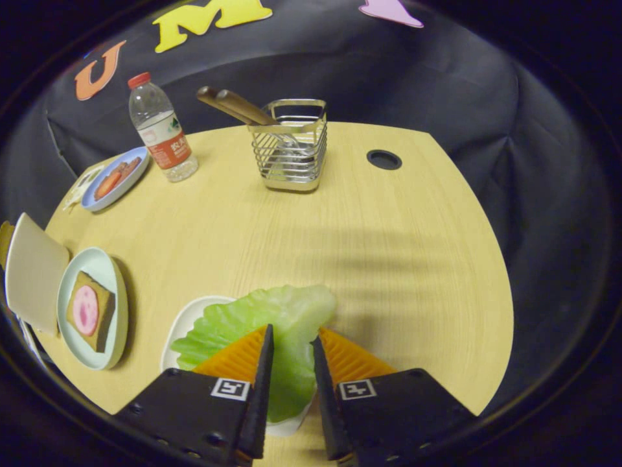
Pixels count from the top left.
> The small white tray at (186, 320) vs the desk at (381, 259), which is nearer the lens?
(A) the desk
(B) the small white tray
B
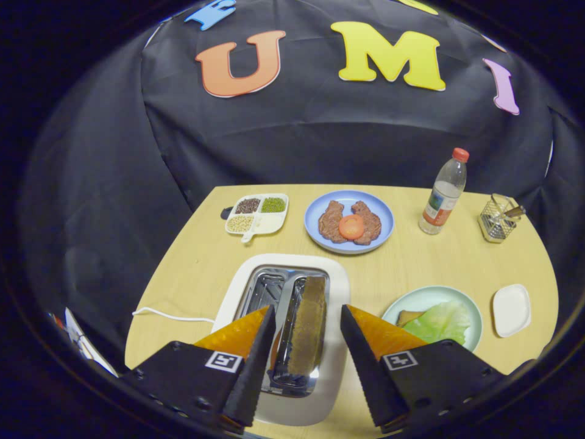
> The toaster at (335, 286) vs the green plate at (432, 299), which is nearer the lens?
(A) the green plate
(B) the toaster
B
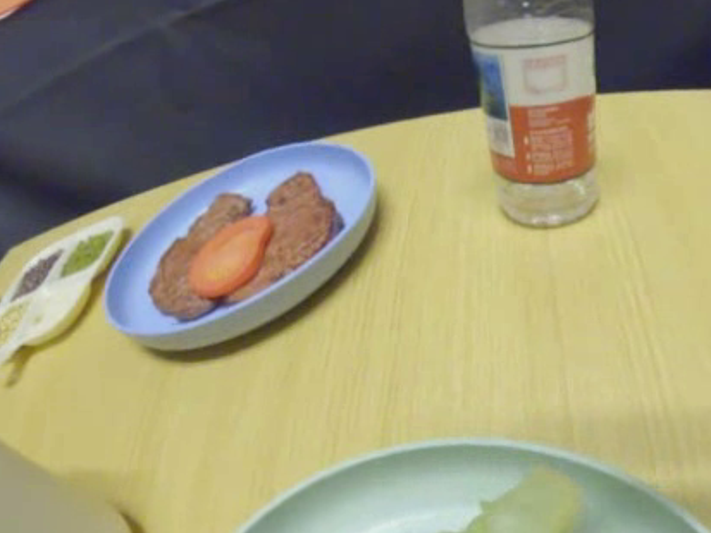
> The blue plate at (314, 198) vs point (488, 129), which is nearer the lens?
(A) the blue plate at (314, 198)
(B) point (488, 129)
B
